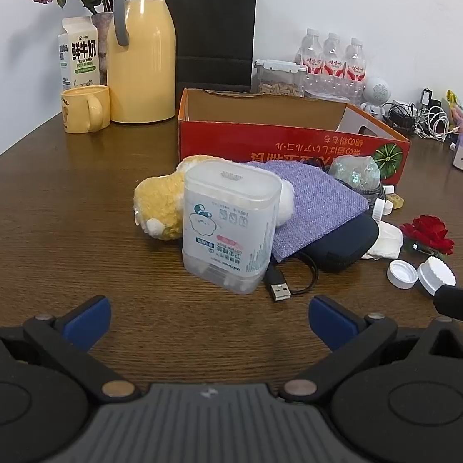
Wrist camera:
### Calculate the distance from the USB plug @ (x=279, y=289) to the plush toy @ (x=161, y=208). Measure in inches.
4.4 in.

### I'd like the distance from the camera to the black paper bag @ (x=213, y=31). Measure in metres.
0.604 m.

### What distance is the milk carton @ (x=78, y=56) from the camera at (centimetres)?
56.3 cm.

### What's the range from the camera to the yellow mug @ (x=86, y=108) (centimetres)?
50.0 cm.

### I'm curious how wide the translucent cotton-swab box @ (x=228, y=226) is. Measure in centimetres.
6.5 cm.

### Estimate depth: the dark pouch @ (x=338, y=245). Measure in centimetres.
24.1 cm.

